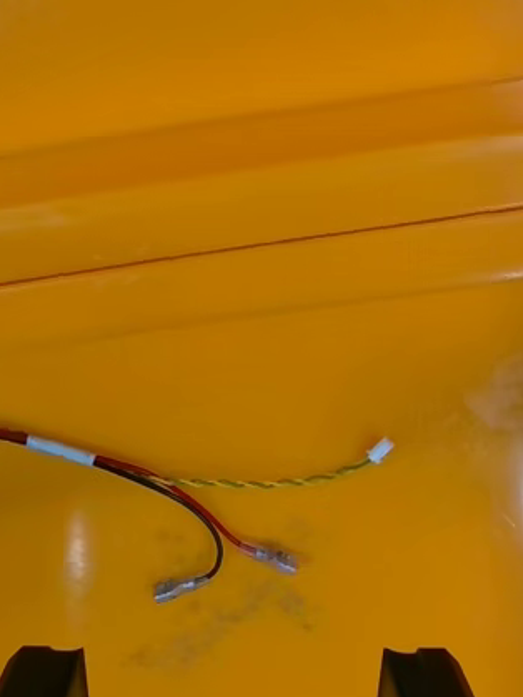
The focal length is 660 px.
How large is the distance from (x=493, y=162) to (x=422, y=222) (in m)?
0.017

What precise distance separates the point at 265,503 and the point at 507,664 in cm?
13.3

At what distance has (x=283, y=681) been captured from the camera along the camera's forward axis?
27.0 centimetres

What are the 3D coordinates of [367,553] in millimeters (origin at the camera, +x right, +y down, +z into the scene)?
(39, 76, 246)

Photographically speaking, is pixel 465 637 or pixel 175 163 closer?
pixel 175 163

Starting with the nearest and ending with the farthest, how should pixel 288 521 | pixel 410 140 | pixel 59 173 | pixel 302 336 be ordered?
pixel 410 140 → pixel 59 173 → pixel 302 336 → pixel 288 521

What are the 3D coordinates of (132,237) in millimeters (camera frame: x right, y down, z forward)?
(-26, -22, 130)

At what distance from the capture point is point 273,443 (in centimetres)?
22.4

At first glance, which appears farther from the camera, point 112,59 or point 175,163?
point 112,59

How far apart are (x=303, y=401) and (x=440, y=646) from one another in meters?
0.129

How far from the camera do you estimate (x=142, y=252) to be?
0.429 ft

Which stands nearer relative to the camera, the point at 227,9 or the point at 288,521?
the point at 227,9

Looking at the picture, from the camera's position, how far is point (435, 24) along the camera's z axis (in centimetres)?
17.6

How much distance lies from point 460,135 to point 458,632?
210 mm

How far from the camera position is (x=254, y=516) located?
236mm

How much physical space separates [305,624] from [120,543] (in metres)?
0.081

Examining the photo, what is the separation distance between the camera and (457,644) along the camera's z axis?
0.268m

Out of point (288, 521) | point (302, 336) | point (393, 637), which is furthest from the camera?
point (393, 637)

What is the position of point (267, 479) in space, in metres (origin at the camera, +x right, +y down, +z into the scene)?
(0.002, 0.046, 0.230)

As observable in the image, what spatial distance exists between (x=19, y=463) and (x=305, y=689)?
154 mm

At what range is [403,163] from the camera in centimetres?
12.8

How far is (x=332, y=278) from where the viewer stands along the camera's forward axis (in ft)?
0.445

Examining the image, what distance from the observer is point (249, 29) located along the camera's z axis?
173mm
